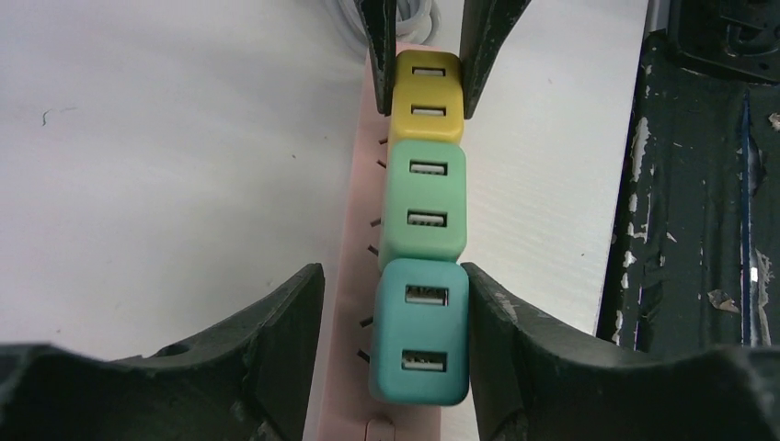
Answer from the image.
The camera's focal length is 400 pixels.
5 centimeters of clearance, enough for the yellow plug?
yes
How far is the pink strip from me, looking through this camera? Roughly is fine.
13 centimeters
